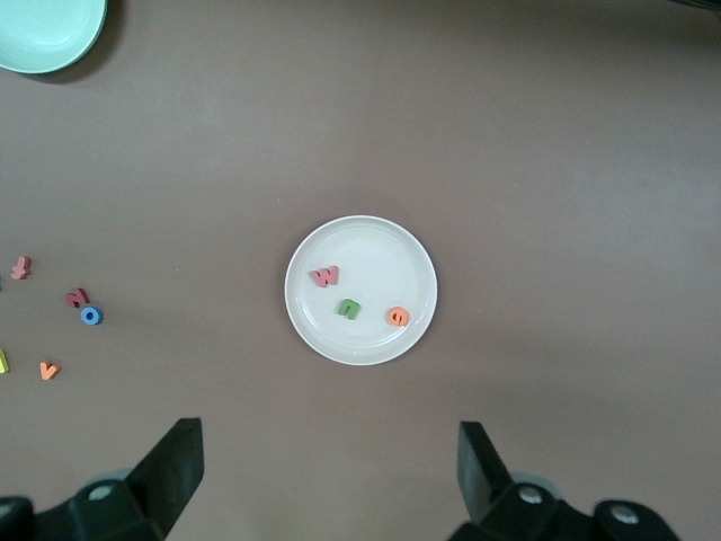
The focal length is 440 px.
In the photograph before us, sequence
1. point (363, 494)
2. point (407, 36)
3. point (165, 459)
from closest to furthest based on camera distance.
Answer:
point (165, 459) → point (407, 36) → point (363, 494)

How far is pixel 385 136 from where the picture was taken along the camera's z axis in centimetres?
56.0

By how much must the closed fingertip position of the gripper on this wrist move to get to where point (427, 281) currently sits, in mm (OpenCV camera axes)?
(94, -48, 405)

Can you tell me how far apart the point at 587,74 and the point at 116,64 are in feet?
1.969

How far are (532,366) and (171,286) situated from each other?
509mm

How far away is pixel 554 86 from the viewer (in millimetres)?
545

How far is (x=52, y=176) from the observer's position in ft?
1.902

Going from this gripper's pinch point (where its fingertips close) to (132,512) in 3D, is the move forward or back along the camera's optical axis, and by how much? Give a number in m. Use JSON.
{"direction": "back", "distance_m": 0.063}

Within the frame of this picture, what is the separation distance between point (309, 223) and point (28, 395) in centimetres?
48.3

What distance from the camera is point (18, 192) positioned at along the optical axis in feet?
1.917

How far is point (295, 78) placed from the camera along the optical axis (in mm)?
553

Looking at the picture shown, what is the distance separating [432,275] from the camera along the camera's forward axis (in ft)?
1.844

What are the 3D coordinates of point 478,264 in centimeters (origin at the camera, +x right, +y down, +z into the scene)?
(15.3, -1.1, 58.1)

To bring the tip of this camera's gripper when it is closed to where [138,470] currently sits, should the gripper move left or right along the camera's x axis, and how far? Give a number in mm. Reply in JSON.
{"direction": "left", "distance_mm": 50}

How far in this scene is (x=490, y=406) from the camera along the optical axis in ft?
1.999

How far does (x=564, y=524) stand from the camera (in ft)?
0.326

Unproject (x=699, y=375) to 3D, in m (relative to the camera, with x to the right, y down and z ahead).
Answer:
(0.462, 0.143, 0.594)

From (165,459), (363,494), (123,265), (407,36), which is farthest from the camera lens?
(363,494)

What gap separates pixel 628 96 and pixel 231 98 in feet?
1.654

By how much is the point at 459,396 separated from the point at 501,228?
9.40 inches

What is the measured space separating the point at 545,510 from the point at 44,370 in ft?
2.368

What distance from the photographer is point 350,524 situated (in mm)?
643

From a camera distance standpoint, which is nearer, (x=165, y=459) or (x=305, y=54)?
(x=165, y=459)

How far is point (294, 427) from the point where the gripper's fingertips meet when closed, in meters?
0.495

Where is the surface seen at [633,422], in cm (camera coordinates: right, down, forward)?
(38.0, 21.0, 60.6)

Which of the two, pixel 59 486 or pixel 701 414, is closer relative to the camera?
pixel 701 414

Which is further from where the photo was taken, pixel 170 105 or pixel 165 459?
pixel 170 105
